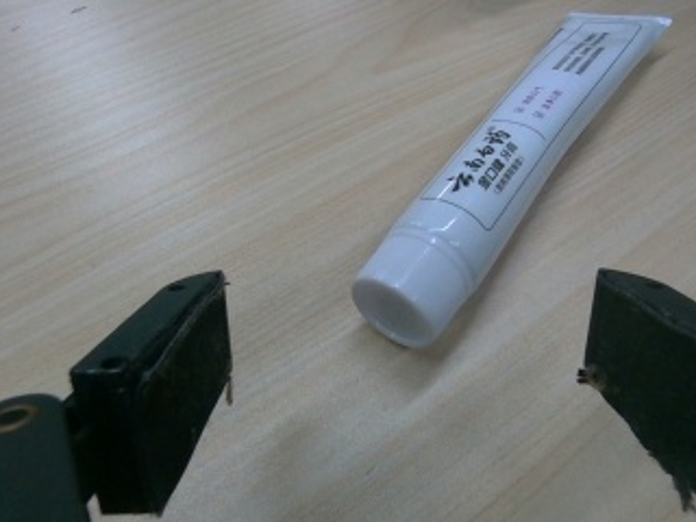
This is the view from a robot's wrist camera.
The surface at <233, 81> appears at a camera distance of 219 millimeters.
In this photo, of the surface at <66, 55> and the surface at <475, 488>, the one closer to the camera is the surface at <475, 488>.
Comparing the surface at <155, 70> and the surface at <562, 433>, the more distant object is the surface at <155, 70>.
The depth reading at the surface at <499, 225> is 131 millimeters.
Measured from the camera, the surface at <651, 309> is 69 millimeters away.
